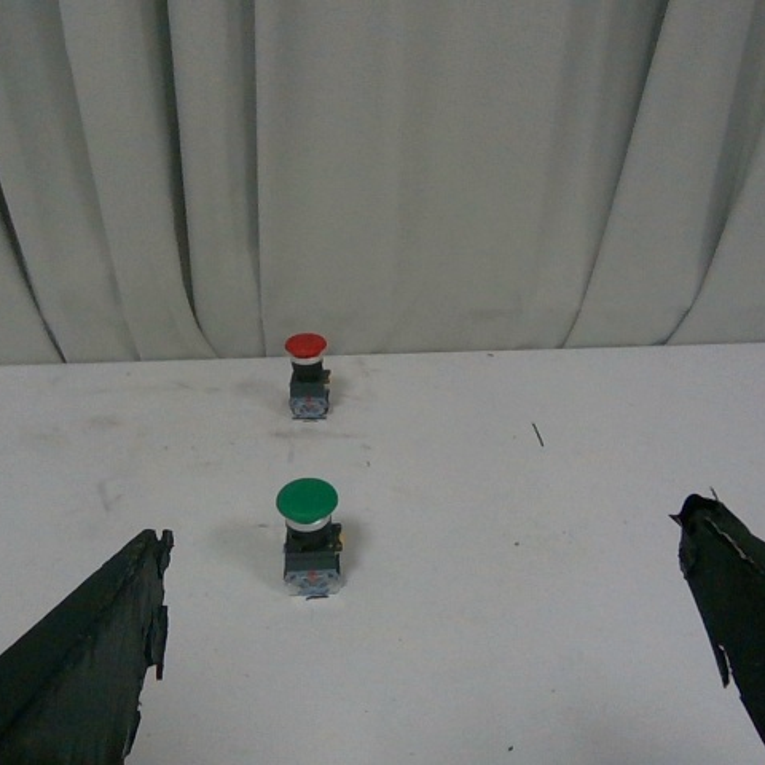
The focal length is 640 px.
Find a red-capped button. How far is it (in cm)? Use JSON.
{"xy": [305, 346], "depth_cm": 57.0}
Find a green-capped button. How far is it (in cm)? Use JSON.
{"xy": [305, 501], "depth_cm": 38.9}
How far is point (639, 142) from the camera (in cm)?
56.2
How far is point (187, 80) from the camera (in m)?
0.525
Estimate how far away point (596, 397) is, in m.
0.619
